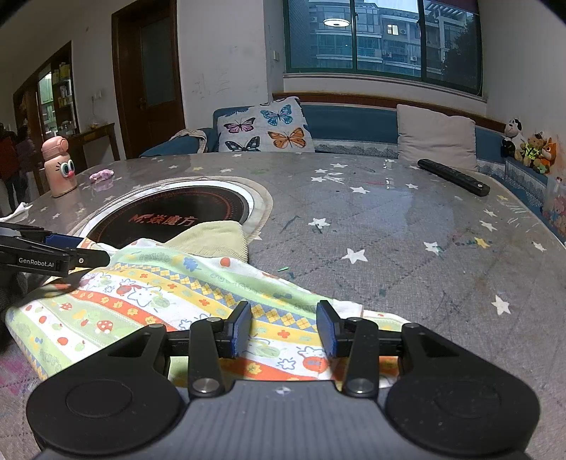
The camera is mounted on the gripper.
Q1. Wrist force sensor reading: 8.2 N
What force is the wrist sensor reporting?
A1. 8.2 N

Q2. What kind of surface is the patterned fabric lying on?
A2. A grey tabletop with white stars.

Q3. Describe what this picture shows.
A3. A colourful patterned piece of fabric lies on a table in front of black gripper fingers, with a sofa, cushions and a window in the background.

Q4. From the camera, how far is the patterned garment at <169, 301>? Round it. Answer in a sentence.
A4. The patterned garment at <169, 301> appears at a camera distance of 16 centimeters.

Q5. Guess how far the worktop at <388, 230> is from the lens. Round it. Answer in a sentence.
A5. The estimated depth of the worktop at <388, 230> from the camera is 27 centimeters.

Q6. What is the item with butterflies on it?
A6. It is a white cushion decorated with butterflies.

